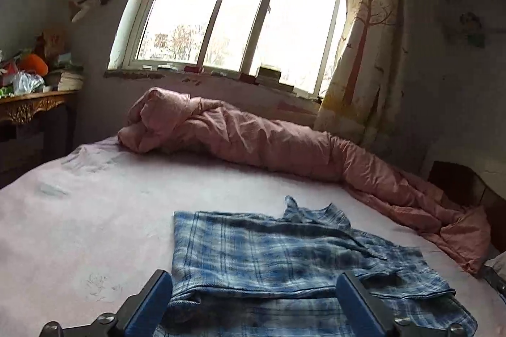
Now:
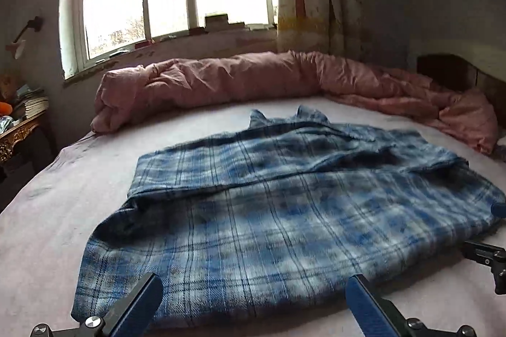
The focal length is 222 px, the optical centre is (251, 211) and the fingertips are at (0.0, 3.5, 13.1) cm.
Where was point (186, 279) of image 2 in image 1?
out of view
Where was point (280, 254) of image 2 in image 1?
out of view
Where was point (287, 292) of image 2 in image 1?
out of view
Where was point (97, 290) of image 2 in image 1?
out of view
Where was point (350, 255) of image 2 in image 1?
out of view
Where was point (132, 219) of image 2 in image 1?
[190, 309]
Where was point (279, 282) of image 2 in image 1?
out of view
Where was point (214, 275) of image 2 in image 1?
out of view
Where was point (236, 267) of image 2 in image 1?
out of view
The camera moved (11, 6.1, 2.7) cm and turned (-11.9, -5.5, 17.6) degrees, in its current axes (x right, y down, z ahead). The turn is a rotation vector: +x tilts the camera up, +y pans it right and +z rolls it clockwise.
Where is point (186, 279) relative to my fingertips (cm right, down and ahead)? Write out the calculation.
Same point in image 1: out of view, so can't triangulate
Depth by eye ~ 16.0 cm
Right of the camera ~ -5.0 cm
Down from the camera ~ 5.2 cm
Offset = (right, down, depth) - fingertips = (-5.0, 5.2, 16.0) - (0.0, 3.5, 13.1) = (-5.0, 1.7, 2.9) cm
Between the fingers? no
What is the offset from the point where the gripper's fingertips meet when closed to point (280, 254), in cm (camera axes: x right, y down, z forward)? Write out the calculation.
Same point in image 1: out of view, so can't triangulate
Depth by eye ~ 18.1 cm
Right of the camera = (x - centre x) * depth / focal length = (280 - 251) * 18.1 / 222 = 2.4 cm
Down from the camera = (y - centre y) * depth / focal length = (254 - 211) * 18.1 / 222 = 3.5 cm
Offset = (right, down, depth) - fingertips = (2.4, 3.5, 18.1) - (0.0, 3.5, 13.1) = (2.4, 0.0, 5.0) cm
Between the fingers? no
